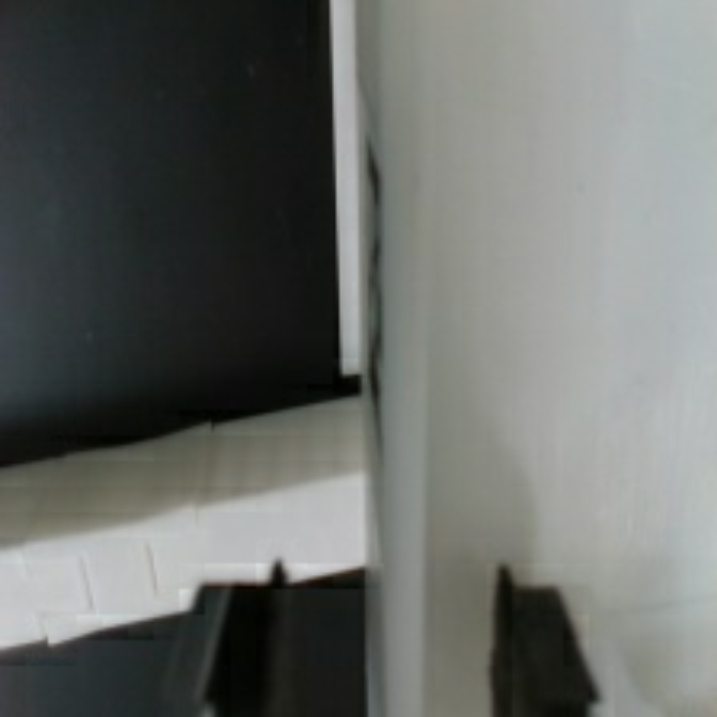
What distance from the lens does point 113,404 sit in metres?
0.18

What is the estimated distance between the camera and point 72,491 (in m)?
0.17

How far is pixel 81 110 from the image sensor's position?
0.15m

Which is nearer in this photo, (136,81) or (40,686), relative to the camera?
(136,81)

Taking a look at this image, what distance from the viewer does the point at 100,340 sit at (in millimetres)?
170

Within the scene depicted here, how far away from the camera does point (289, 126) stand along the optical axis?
0.16 metres

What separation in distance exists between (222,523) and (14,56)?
3.90 inches

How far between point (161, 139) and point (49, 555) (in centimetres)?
8.0

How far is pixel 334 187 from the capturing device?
6.54 inches

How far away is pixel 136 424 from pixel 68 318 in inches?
1.14

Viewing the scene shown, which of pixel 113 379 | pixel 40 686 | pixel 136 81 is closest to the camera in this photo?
pixel 136 81

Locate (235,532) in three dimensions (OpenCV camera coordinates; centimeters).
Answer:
(-4.1, 3.2, 16.1)

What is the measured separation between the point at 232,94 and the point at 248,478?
0.07 meters

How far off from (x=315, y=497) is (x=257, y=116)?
7.0 cm

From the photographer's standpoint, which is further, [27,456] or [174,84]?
[27,456]

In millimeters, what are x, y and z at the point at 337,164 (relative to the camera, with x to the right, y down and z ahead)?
(-8, -34, 164)

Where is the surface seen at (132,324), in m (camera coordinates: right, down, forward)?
(-0.077, -0.005, 0.170)

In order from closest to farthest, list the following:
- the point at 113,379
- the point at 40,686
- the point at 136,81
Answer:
the point at 136,81 → the point at 113,379 → the point at 40,686

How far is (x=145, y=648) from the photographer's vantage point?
0.654ft

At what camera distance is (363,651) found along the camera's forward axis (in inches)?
7.26

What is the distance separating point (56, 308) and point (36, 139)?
1.22 inches

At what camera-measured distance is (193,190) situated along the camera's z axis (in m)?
0.16
